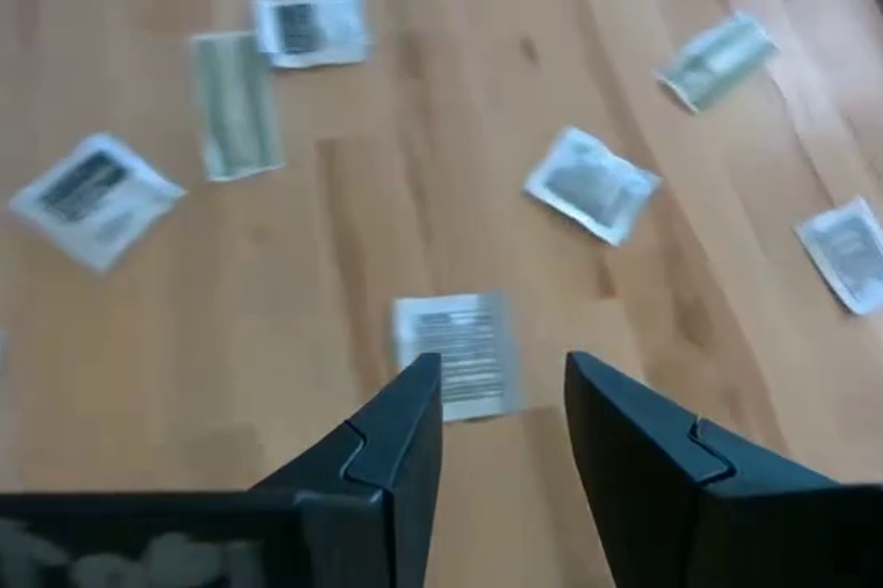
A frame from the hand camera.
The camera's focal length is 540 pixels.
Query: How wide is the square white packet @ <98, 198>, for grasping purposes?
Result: 5.2 cm
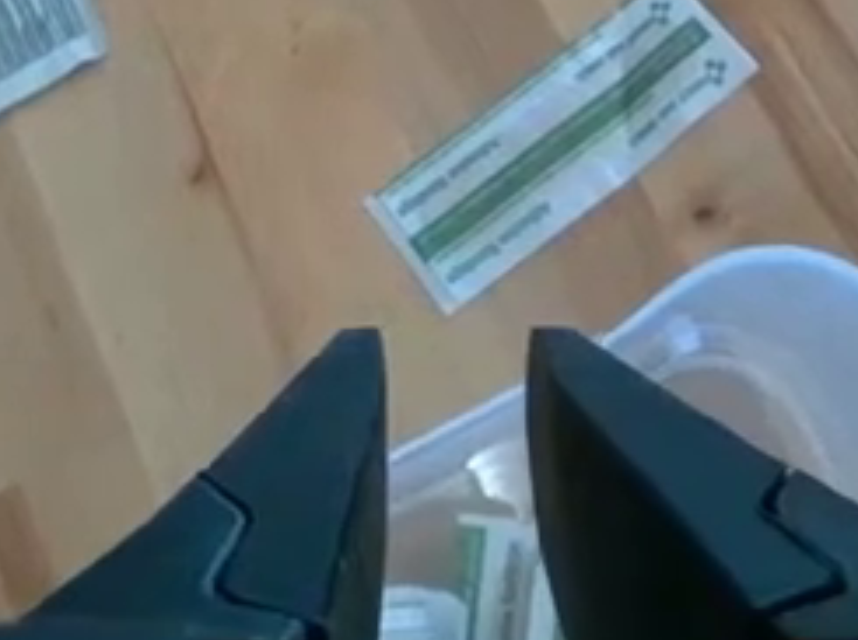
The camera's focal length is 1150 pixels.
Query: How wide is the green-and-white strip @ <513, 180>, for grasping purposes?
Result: 3.3 cm
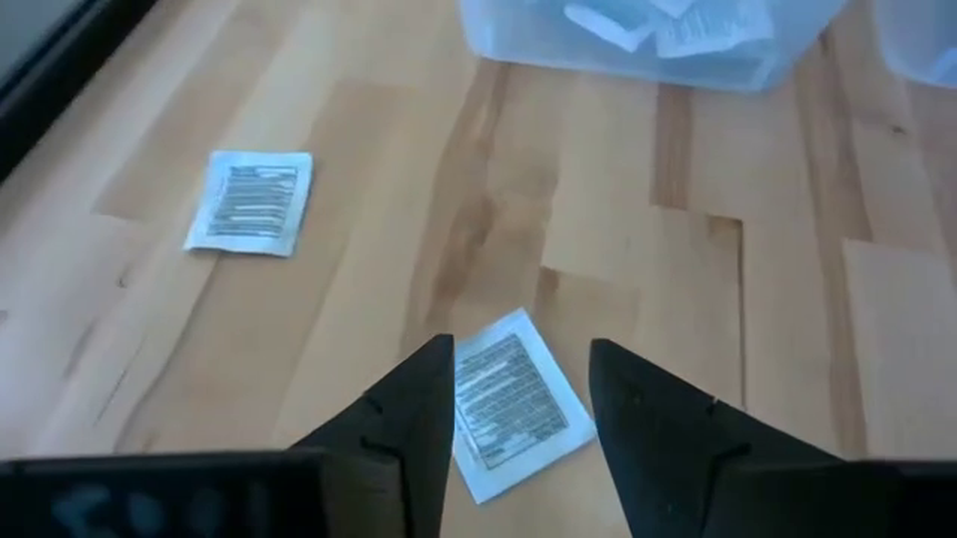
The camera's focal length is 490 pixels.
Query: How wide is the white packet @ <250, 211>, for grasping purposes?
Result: 5.1 cm
